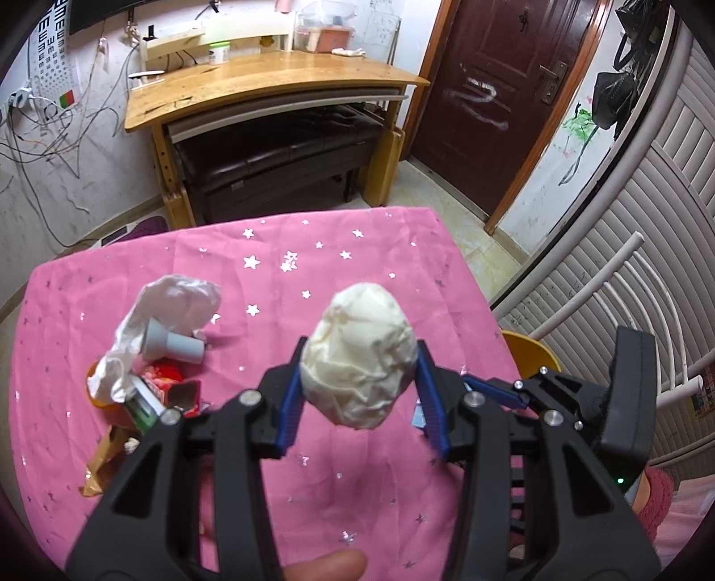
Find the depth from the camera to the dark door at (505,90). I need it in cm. Roughly 108 centimeters
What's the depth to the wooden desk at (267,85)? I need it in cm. Roughly 59 centimeters
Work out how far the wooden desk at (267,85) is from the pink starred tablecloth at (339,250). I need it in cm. Roughly 66 centimeters
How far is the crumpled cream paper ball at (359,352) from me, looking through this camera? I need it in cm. Roughly 9 centimeters
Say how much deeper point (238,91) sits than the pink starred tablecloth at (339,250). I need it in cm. Roughly 27 centimeters
